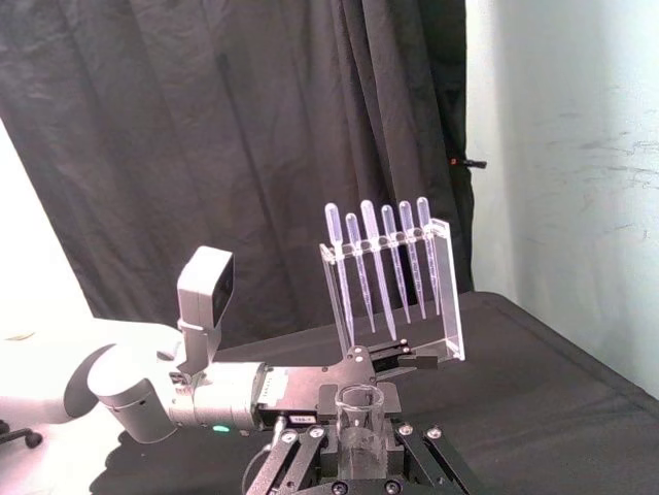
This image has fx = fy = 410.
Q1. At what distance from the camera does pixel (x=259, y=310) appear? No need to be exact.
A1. The depth is 1242 millimeters.

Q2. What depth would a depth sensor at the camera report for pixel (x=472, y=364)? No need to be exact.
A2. That's 532 millimeters.

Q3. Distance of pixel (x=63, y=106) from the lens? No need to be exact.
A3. 1151 millimeters.

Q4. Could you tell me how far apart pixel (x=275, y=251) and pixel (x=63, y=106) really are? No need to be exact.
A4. Just about 734 millimeters.

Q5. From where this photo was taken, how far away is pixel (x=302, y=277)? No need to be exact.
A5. Pixel (x=302, y=277) sits about 1194 millimeters away.

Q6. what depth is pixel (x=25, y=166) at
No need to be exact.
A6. Somewhere near 1218 millimeters.

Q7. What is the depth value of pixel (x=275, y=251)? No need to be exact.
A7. Roughly 1182 millimeters.

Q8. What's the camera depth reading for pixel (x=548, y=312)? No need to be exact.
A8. Approximately 1084 millimeters.

